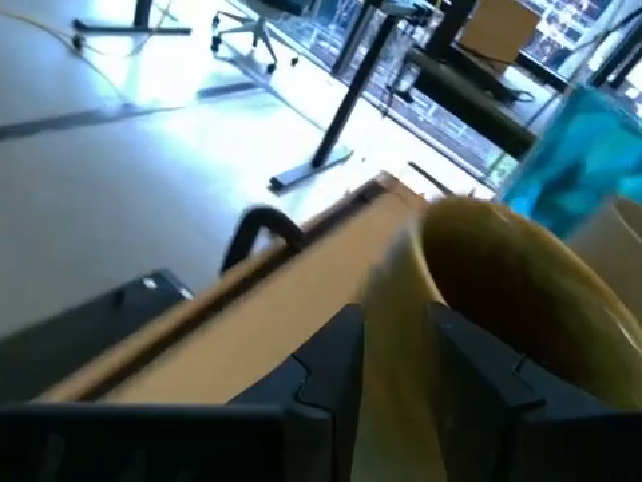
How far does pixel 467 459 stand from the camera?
0.232 feet

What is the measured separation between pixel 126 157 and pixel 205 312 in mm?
1630

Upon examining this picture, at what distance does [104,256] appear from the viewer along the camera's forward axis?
1.436 m

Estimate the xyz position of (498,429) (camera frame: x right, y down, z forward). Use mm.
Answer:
(25, 27, 59)

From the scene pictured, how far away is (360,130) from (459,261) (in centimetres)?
274.9

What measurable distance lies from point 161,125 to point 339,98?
1481mm

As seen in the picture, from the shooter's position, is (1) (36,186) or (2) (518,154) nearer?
(2) (518,154)

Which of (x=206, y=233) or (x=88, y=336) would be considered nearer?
(x=88, y=336)

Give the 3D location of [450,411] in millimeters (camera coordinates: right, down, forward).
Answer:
(24, 32, 79)

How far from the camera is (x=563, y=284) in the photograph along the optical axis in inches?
5.41

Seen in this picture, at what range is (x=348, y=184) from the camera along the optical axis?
94.27 inches

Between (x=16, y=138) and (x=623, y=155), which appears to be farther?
(x=16, y=138)

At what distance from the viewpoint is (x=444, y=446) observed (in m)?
0.082

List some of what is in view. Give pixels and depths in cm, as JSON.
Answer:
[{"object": "mustard mug", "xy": [526, 308], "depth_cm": 14.6}]

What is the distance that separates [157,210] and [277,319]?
155.0 cm

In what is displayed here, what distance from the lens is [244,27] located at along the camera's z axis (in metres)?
3.037

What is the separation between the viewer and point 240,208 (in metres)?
1.871

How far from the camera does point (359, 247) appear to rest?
1.044 ft
